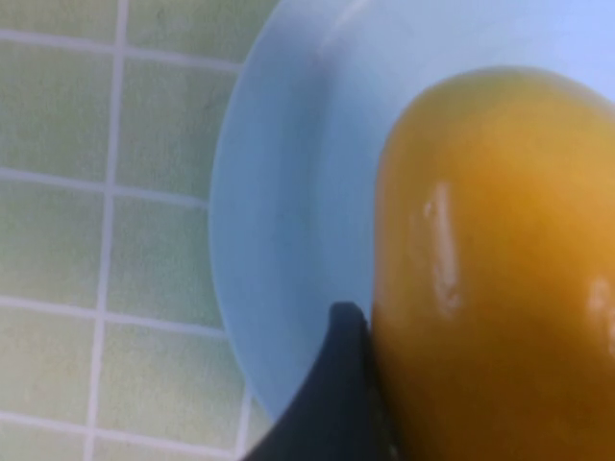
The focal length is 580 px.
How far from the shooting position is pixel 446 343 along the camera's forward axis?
0.282 feet

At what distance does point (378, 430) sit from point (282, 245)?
0.343 ft

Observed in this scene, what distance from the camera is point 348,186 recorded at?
6.76 inches

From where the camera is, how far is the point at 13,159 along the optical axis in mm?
173

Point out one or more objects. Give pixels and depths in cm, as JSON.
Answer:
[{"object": "blue plate", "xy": [287, 220], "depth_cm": 17.2}]

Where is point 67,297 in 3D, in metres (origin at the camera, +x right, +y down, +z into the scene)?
(-0.074, 0.017, 0.183)

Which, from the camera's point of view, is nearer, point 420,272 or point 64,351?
point 420,272

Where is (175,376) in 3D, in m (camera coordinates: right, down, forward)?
(-0.042, 0.043, 0.189)

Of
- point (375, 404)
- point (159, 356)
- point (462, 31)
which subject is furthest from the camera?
point (159, 356)

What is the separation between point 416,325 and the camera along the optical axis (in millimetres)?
90

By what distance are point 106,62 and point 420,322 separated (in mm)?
123

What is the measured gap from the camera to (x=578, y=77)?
15.8 cm

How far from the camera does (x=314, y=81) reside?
161mm

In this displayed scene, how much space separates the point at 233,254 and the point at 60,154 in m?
0.06

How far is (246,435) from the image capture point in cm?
19.3

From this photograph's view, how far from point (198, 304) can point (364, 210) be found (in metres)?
0.06

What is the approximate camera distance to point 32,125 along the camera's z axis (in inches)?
6.71

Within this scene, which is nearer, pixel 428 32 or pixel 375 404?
pixel 375 404
